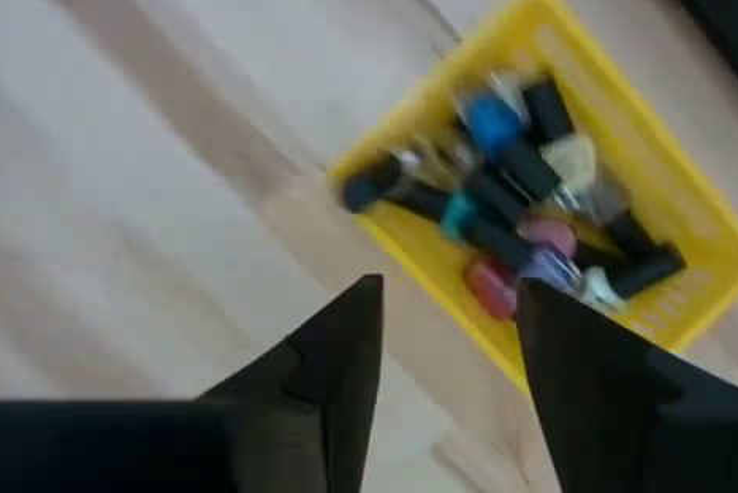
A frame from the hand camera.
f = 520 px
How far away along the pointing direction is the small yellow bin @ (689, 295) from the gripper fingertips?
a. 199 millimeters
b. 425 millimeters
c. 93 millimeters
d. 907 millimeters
c
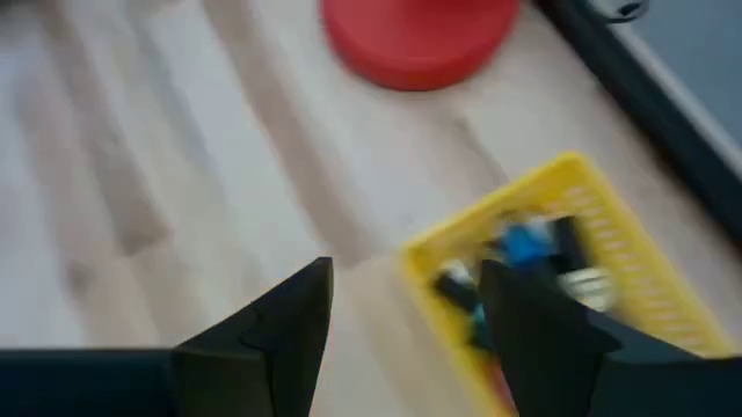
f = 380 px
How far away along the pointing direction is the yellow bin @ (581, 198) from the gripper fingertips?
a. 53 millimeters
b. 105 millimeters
b
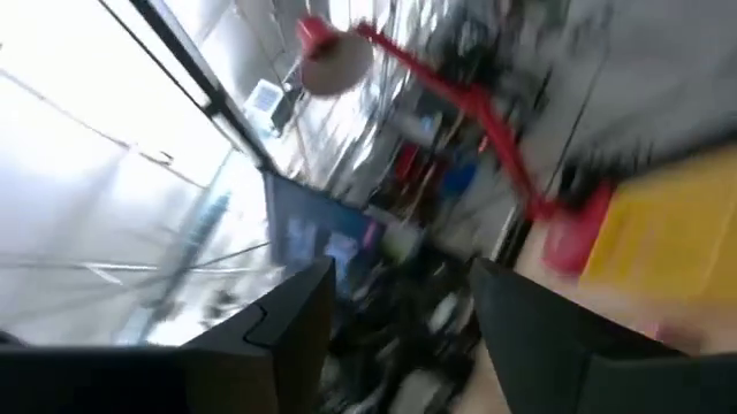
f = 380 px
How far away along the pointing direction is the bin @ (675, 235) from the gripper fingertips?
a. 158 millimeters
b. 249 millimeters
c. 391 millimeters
b
